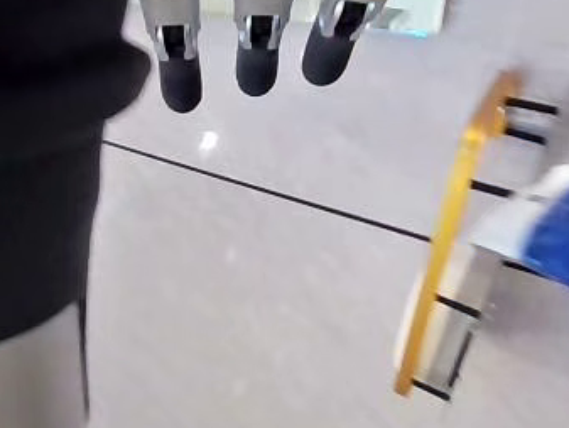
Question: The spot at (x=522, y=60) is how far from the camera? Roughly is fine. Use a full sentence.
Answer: The range from the camera to the spot at (x=522, y=60) is 438 mm.

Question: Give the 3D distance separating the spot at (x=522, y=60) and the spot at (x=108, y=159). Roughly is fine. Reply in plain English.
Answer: Straight-line distance, the spot at (x=522, y=60) to the spot at (x=108, y=159): 540 mm.

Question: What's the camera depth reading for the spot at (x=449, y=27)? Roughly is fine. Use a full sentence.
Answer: Along the camera's viewing axis, the spot at (x=449, y=27) is 448 mm out.

